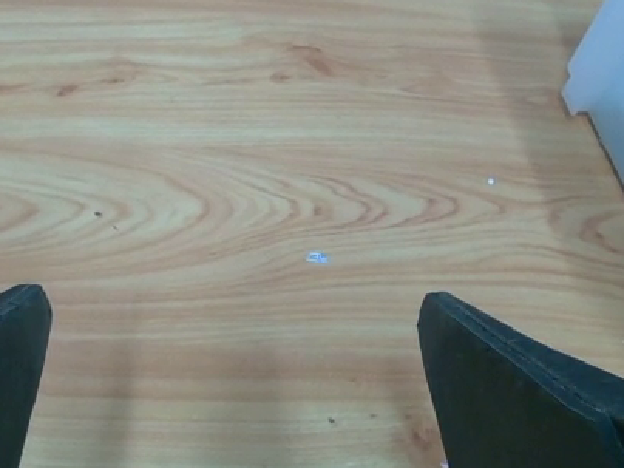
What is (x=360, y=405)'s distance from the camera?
0.741 ft

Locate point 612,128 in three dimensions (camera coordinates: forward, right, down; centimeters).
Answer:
(29.1, 12.3, -4.4)

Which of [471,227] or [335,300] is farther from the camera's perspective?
[471,227]

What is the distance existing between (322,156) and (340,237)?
0.131ft

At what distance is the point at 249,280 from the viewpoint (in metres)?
0.246

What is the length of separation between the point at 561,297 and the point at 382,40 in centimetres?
14.4

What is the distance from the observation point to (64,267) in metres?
0.239

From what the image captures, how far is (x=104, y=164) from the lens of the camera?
0.266 metres

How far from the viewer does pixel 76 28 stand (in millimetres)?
306

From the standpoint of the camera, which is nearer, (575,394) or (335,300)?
(575,394)

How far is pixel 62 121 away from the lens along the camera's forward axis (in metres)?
0.276

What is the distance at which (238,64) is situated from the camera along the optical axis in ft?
0.998

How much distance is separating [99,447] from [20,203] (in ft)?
0.339

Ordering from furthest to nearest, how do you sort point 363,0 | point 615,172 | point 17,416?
point 363,0 → point 615,172 → point 17,416

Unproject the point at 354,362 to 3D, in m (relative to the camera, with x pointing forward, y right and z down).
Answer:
(0.234, 0.014, 0.044)

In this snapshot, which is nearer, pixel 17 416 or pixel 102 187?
pixel 17 416

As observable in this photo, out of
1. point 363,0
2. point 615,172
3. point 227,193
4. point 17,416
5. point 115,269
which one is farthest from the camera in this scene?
point 363,0

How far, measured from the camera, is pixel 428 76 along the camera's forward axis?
0.312 meters

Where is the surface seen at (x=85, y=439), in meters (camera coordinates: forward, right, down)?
(0.208, -0.073, 0.066)

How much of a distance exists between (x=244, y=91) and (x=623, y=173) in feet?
0.528

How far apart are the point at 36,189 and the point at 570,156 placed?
0.730ft

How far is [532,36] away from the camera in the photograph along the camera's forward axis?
33.4 centimetres

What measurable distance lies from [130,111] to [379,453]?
0.171 m
